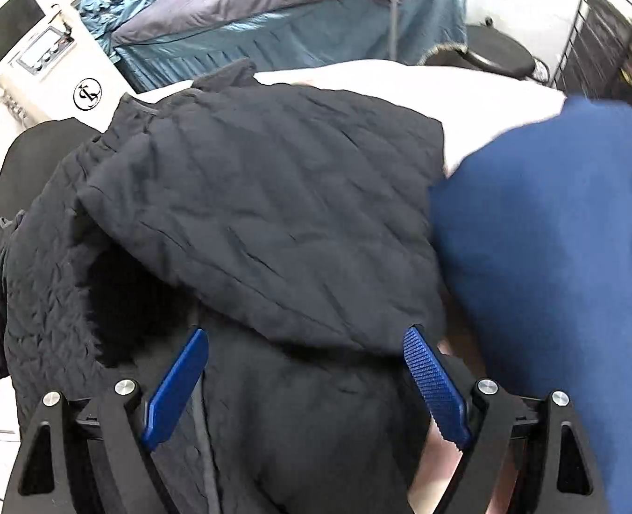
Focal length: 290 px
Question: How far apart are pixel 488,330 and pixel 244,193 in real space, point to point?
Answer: approx. 5.3 inches

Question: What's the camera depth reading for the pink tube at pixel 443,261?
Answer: This image doesn't seem to have a pink tube in it.

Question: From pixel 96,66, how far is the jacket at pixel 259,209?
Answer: approx. 47.9 inches

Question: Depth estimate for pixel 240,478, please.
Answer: approx. 5.4 inches

